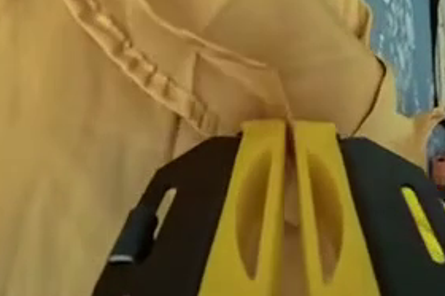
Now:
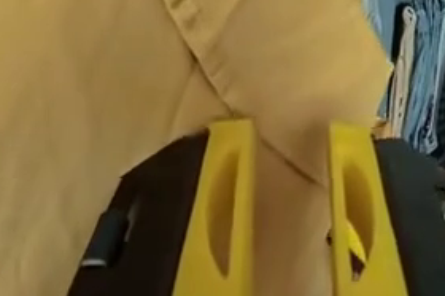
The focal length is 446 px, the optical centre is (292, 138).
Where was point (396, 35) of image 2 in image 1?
[432, 4]
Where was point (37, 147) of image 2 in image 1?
[54, 211]
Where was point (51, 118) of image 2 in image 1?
[61, 188]
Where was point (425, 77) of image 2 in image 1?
out of view
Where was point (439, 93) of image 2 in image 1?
out of view
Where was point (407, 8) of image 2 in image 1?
out of view
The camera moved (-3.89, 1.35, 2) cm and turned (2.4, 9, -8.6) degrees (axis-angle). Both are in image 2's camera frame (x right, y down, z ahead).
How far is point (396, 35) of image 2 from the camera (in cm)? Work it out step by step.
In image 1: (432, 4)
Lens distortion: too large to triangulate
Depth by eye: about 103.1 cm
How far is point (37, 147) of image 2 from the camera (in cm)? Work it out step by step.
In image 1: (54, 211)
Lens distortion: too large to triangulate
Depth by eye: about 9.9 cm
